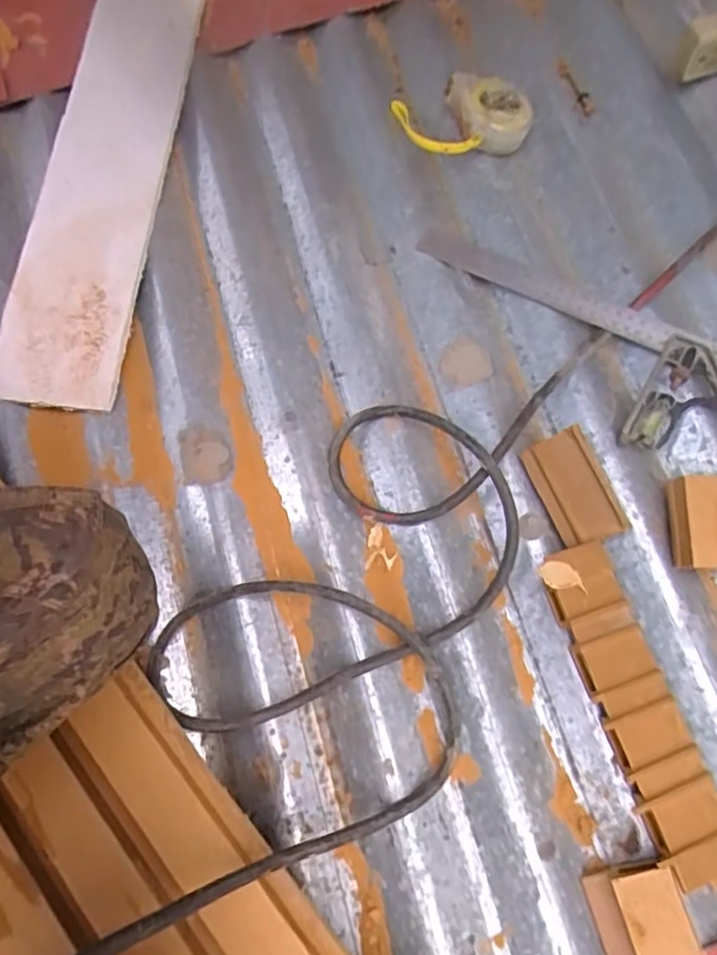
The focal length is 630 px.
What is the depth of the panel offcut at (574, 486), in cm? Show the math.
Opposite edges: (547, 438), (600, 541)
True size: about 8.7 cm
Size in the image = sqrt((600 - 547)^2 + (541 - 438)^2) = 116 px
Distance = focal length * true size / size in the image = 630 * 8.7 / 116 = 47.2 cm
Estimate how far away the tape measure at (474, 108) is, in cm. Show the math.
Opposite edges: (390, 109), (533, 111)
True size: about 12.9 cm
Size in the image = sqrt((533 - 390)^2 + (111 - 109)^2) = 143 px
Distance = focal length * true size / size in the image = 630 * 12.9 / 143 = 56.8 cm
